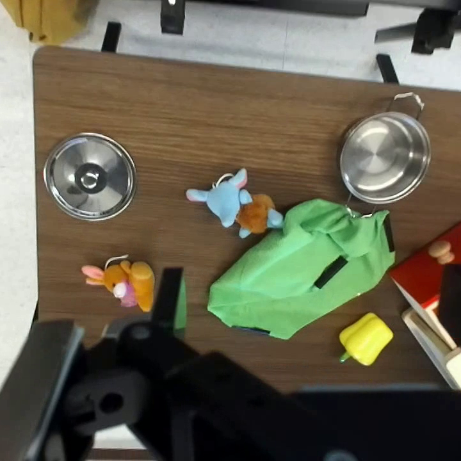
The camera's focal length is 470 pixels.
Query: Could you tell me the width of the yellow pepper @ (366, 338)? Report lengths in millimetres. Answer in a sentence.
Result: The breadth of the yellow pepper @ (366, 338) is about 75 millimetres.
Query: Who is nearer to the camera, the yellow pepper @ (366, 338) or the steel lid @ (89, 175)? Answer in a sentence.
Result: The yellow pepper @ (366, 338) and the steel lid @ (89, 175) differ in depth, and the closer of them is the steel lid.
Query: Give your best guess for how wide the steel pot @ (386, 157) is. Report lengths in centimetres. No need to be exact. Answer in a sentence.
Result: The steel pot @ (386, 157) has a width of 10 centimetres.
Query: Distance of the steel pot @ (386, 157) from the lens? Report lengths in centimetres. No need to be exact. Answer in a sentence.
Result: Seen from the camera, the steel pot @ (386, 157) lies at a depth of 53 centimetres.
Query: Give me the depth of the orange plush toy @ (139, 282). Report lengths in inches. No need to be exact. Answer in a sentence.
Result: Seen from the camera, the orange plush toy @ (139, 282) lies at a depth of 21 inches.
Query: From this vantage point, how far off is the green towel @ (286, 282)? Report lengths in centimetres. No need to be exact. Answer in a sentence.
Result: Looking through the camera, the green towel @ (286, 282) is about 57 centimetres away.
